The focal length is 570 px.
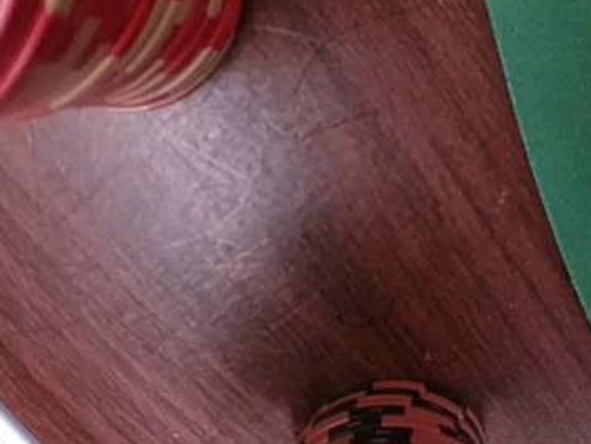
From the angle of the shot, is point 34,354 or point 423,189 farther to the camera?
point 34,354

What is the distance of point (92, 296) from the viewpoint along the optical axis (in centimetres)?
11.3

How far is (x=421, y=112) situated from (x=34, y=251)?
0.083m

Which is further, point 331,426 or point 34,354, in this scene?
point 34,354

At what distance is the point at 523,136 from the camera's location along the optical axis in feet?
0.296

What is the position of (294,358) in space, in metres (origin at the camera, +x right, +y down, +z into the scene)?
(0.000, 0.027, 0.111)

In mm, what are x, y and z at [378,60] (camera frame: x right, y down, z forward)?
(14, -27, 92)

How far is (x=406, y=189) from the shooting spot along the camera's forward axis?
9.8 centimetres

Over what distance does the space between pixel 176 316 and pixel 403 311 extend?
0.147ft

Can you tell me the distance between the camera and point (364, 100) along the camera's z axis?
95 millimetres

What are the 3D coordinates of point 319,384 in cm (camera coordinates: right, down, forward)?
(0.4, 3.3, 11.2)

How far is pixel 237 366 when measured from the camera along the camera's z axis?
113 millimetres

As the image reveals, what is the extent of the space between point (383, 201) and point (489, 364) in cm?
4.0

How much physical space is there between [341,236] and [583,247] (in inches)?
1.77

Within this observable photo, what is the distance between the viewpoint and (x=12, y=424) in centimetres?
12.8

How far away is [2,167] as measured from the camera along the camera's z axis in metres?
0.108

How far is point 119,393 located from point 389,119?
0.271 ft

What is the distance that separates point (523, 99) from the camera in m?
0.088

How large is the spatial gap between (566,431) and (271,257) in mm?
74

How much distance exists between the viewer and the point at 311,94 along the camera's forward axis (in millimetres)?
95

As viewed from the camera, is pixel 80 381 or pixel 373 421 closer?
pixel 373 421
